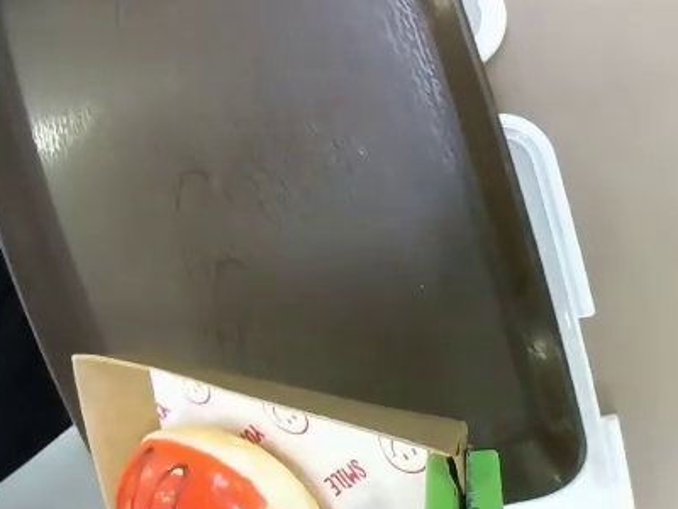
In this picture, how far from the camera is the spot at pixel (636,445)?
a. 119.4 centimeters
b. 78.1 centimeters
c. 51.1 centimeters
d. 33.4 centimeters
c
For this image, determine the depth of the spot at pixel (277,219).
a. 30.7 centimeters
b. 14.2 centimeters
a
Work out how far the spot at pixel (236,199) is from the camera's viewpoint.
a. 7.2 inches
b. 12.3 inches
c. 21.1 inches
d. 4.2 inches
b
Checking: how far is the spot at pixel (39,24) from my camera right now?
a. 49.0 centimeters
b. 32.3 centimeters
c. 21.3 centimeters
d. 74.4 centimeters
b
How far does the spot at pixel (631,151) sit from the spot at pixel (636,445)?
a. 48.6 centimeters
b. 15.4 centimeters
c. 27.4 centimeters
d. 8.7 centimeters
c
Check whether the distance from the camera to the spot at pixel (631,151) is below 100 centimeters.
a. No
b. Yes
b
